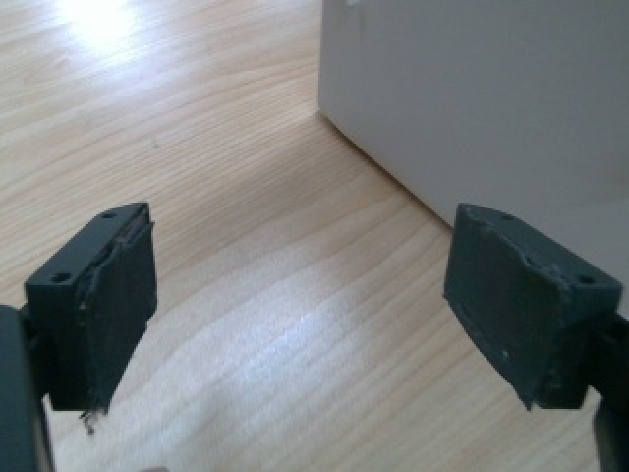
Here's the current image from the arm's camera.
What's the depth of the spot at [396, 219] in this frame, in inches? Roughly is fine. 7 in
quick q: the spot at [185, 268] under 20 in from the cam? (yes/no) yes
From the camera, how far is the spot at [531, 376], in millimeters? 80 mm
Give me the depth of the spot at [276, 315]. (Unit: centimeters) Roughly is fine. 16 cm
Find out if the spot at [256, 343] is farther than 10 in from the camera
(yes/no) no
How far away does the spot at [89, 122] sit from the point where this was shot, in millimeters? 201 mm
